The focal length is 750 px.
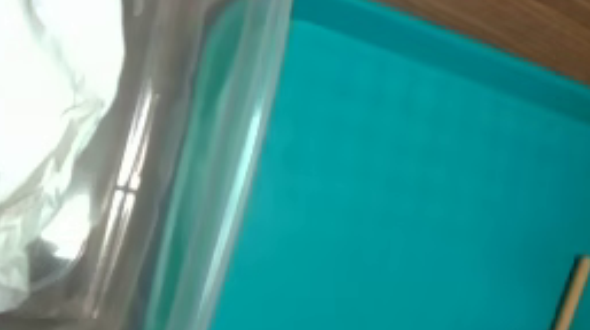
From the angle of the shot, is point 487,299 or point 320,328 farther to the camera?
point 487,299

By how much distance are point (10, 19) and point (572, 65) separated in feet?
0.957

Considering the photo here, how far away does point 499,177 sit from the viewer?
1.265ft

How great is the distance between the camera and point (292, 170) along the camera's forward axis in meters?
0.338

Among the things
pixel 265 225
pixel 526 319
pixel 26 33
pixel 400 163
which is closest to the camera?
pixel 26 33

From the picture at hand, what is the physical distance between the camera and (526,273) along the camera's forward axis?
392 millimetres

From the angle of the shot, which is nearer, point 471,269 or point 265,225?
point 265,225

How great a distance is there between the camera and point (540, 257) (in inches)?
15.60

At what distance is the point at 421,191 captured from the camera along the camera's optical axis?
0.366 m

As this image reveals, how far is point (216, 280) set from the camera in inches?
8.32

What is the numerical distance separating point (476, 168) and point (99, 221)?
18.9cm

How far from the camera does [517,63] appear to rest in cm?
37.5

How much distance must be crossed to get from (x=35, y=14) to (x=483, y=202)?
9.04 inches

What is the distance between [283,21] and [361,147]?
0.453 feet

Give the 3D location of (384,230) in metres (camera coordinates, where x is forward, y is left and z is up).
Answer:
(0.356, -0.043, -0.032)

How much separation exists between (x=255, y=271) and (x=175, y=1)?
11.8 cm

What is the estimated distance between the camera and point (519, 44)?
1.303 feet

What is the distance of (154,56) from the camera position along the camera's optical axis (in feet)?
1.028

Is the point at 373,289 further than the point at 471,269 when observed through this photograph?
No

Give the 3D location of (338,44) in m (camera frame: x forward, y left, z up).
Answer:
(0.349, -0.020, 0.054)

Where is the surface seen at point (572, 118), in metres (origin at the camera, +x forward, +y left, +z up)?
(0.407, -0.153, 0.026)

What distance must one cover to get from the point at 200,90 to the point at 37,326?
0.365ft

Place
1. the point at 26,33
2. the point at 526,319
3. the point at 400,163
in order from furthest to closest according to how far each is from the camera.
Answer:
the point at 526,319 > the point at 400,163 > the point at 26,33
